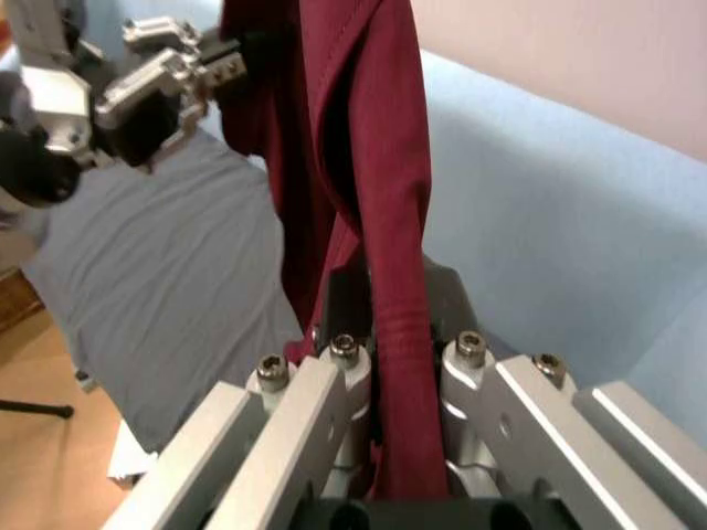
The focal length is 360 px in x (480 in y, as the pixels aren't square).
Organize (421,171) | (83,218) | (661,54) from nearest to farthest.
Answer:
(421,171), (661,54), (83,218)

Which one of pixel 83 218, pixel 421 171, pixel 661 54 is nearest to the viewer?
pixel 421 171

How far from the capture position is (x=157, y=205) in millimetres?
843

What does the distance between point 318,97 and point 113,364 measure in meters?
0.706

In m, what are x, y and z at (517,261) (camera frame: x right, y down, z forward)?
(0.360, -0.011, 0.764)

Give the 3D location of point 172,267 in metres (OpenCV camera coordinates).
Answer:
(-0.365, 0.000, 0.739)

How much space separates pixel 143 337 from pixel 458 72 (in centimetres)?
73.2

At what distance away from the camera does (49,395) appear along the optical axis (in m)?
1.068

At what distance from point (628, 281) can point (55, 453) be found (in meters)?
1.396

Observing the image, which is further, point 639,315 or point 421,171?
point 639,315

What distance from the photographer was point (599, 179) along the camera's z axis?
0.615m

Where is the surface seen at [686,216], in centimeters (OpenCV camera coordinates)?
(53.6, -6.0, 56.2)

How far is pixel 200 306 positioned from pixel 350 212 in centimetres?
62.1

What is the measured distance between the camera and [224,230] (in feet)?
2.600

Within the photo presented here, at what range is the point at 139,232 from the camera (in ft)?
2.621

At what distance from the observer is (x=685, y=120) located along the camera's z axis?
1.927 feet

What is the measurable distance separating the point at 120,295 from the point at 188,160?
340mm

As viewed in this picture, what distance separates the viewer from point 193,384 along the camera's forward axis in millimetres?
594

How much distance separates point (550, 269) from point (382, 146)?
727 millimetres

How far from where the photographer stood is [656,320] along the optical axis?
0.617m

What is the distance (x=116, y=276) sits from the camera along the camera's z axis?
74.2 centimetres

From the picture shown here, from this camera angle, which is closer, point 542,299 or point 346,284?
point 346,284

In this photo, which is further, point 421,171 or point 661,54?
point 661,54
